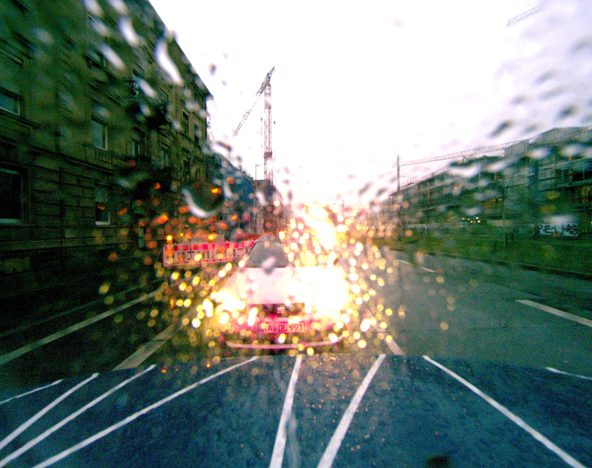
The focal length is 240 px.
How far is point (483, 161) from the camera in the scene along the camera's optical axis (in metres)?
62.4

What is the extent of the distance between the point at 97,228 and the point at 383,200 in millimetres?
29561

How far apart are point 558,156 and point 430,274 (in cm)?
5844

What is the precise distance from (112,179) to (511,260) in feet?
61.8

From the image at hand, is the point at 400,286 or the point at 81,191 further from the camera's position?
the point at 81,191

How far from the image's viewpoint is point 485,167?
62.3 meters

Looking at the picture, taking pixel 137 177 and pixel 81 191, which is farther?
pixel 137 177

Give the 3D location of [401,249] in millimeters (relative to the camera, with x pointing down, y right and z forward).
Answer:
(967, 6693, 15327)

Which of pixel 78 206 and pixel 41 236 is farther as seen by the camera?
pixel 78 206

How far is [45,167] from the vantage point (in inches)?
362

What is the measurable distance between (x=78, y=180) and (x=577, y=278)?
17295mm

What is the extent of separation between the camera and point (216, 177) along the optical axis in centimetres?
2702

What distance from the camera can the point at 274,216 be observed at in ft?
118

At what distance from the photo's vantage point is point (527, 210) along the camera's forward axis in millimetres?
49391

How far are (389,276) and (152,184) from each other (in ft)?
44.6

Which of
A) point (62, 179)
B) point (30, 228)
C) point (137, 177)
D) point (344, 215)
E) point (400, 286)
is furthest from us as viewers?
point (344, 215)

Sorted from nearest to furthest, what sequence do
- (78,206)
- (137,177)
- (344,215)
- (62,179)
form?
(62,179) → (78,206) → (137,177) → (344,215)

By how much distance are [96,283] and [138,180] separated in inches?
271

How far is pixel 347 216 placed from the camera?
6183 centimetres

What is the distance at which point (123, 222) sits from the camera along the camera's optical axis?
1303 centimetres

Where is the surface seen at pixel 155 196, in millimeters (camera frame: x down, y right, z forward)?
(-2415, -8885, 15773)

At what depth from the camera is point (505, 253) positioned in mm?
12128

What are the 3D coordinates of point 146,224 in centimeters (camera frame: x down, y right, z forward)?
(-62, -947, 1582)
